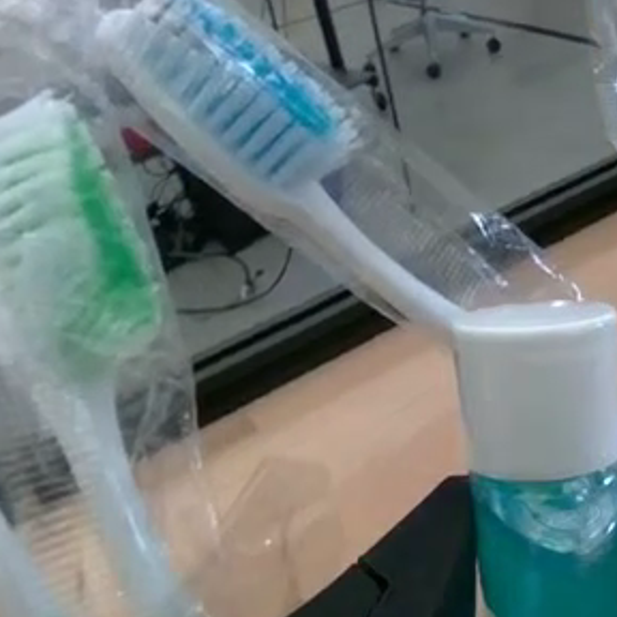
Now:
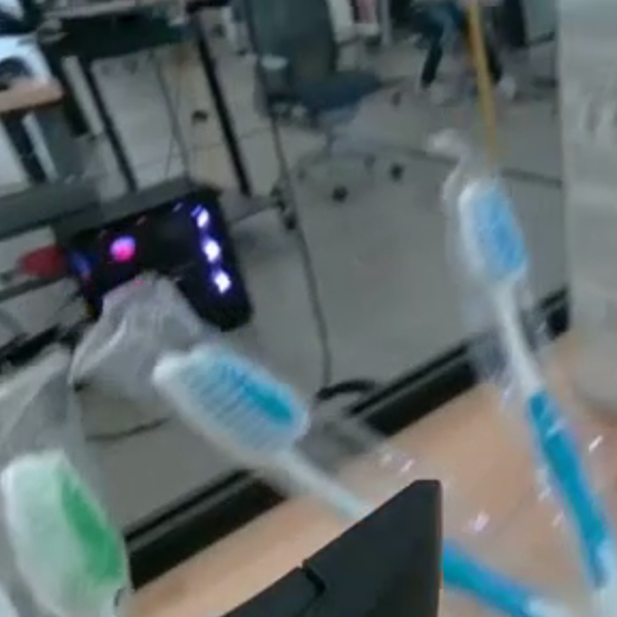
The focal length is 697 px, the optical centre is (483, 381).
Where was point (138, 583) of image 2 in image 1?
[205, 420]
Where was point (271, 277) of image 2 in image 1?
hidden
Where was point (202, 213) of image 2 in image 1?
hidden
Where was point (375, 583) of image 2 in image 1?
on the gripper
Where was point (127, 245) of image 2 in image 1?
hidden
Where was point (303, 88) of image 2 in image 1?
out of view
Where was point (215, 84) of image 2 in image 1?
out of view
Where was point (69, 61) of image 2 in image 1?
out of view
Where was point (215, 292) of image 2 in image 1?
hidden
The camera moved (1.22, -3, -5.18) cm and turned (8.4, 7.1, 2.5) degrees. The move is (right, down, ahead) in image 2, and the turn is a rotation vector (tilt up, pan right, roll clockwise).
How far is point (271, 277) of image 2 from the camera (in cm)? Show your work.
Match in image 1: hidden, so can't triangulate
Depth ≈ 268.6 cm
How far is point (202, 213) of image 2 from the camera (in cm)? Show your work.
Match in image 1: hidden, so can't triangulate
Depth ≈ 219.0 cm
